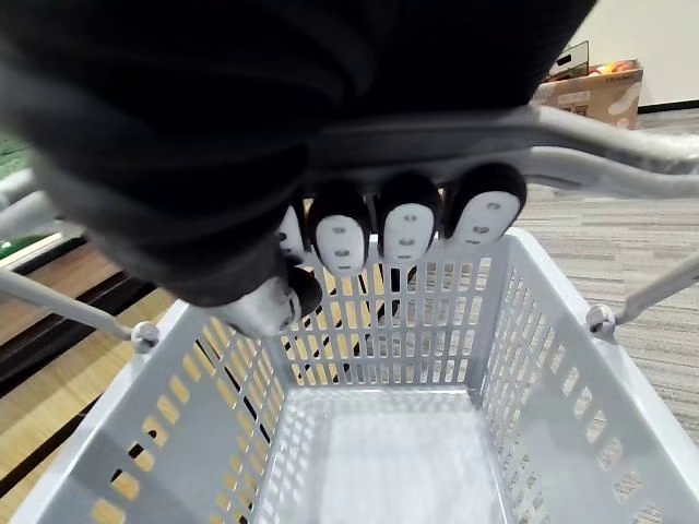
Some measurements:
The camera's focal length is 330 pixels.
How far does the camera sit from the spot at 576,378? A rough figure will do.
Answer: Around 15cm.
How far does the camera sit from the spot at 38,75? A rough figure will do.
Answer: Around 4cm.
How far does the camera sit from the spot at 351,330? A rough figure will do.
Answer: Around 33cm.
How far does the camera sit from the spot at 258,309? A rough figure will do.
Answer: Around 9cm.
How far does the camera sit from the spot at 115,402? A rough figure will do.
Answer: Around 15cm.
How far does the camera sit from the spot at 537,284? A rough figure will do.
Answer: Around 20cm.
